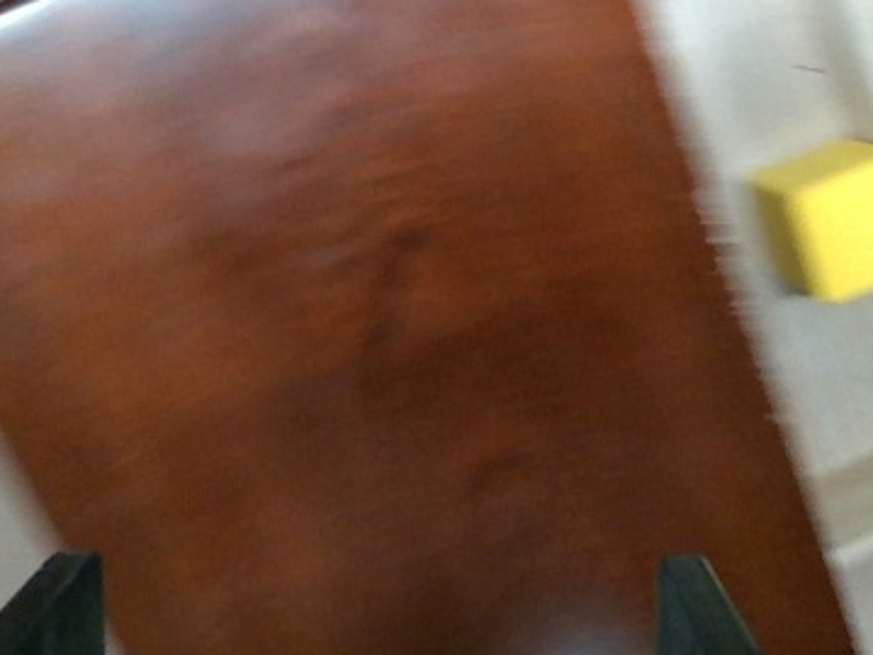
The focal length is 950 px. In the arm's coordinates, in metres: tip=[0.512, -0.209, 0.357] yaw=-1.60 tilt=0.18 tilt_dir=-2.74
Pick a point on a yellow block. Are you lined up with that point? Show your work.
Yellow block: pixel (847, 208)
Where the gripper would land: (374, 293)
Gap right in the picture ≈ 0.191 m
Gap up in the picture ≈ 0.011 m
Picture right, in the arm's axes = (cos(yaw), sin(yaw)) = (cos(-1.60), sin(-1.60)) = (-0.029, -1.000)
Picture up, in the arm's axes = (-sin(yaw), cos(yaw)) = (1.000, -0.029)
Move = gap right * picture right + gap up * picture up = 0.191 * (-0.029, -1.000) + 0.011 * (1.000, -0.029) = (0.005, -0.191) m
New position = tip + move = (0.512, -0.209) + (0.005, -0.191) = (0.517, -0.400) m
Length of the move = sqrt(0.005^2 + (-0.191)^2) = 0.191 m
Lined up (within 0.02 m)? 0.191 >= 0.02, so no
